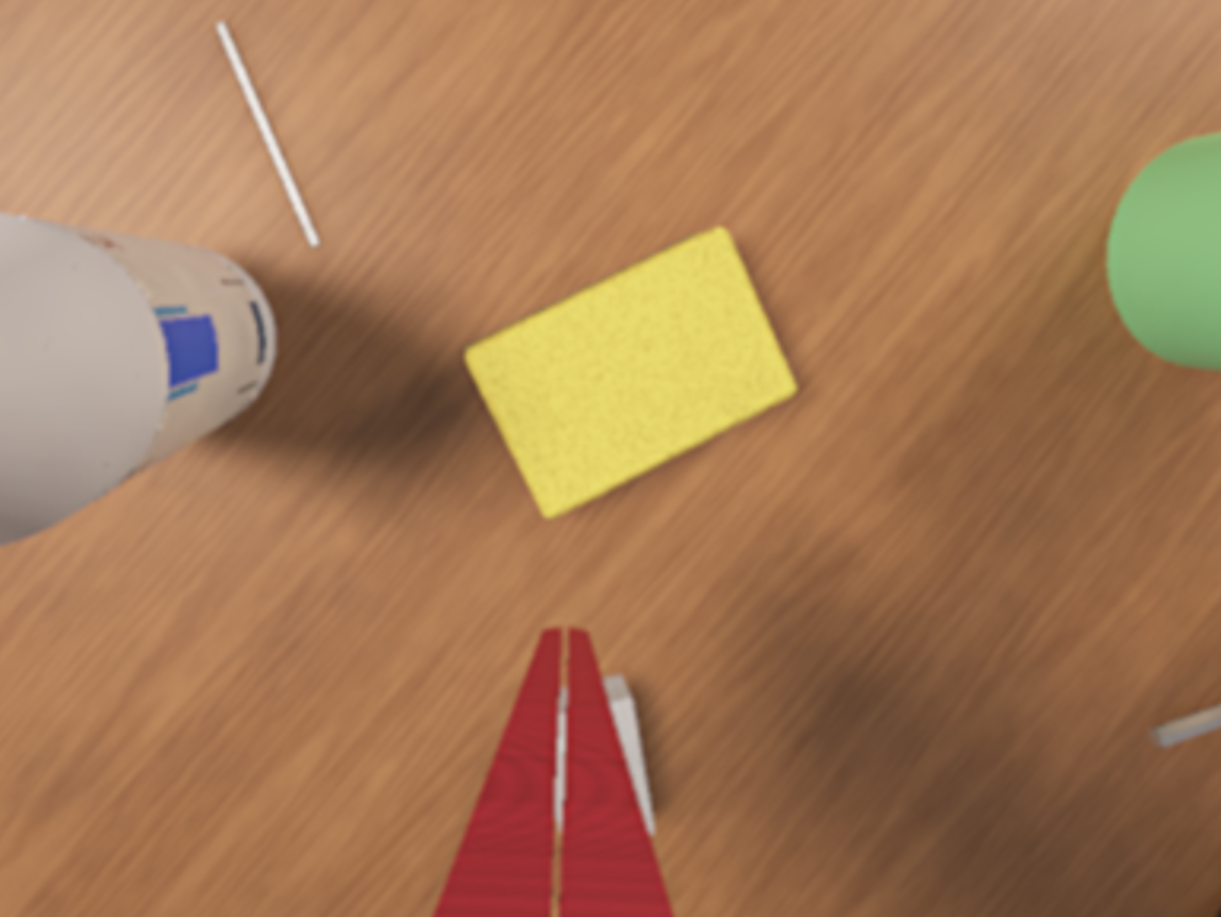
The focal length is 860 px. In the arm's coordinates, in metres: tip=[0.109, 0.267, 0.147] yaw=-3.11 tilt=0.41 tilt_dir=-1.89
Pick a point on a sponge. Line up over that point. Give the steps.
Sponge: at (632, 369)
Where the gripper would land: (509, 471)
Gap right in the image ≈ 0.036 m
Gap up in the image ≈ 0.039 m
Image right, in the arm's axes = (cos(yaw), sin(yaw)) = (cos(-3.11), sin(-3.11)) = (-1.000, -0.032)
Image up, in the arm's axes = (-sin(yaw), cos(yaw)) = (0.032, -1.000)
Move = gap right × image right + gap up × image up = 0.036 × (-1.000, -0.032) + 0.039 × (0.032, -1.000) = (-0.035, -0.040) m
Goal = tip + move = (0.109, 0.267) + (-0.035, -0.040) = (0.074, 0.227) m
Length of the move = √((-0.035)² + (-0.040)²) = 0.053 m
Lined up before moving (within 0.02 m)? 0.053 ≥ 0.02, so no
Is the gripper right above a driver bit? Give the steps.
Driver bit: at (267, 134)
Where the gripper would land: (509, 471)
Gap right in the image ≈ -0.083 m
Gap up in the image ≈ 0.110 m
Image right, in the arm's axes = (cos(yaw), sin(yaw)) = (cos(-3.11), sin(-3.11)) = (-1.000, -0.032)
Image up, in the arm's axes = (-sin(yaw), cos(yaw)) = (0.032, -1.000)
Move = gap right × image right + gap up × image up = -0.083 × (-1.000, -0.032) + 0.110 × (0.032, -1.000) = (0.087, -0.107) m
Goal = tip + move = (0.109, 0.267) + (0.087, -0.107) = (0.196, 0.160) m
Length of the move = √(0.087² + (-0.107)²) = 0.138 m
Lined up (within 0.02 m)? 0.138 ≥ 0.02, so no
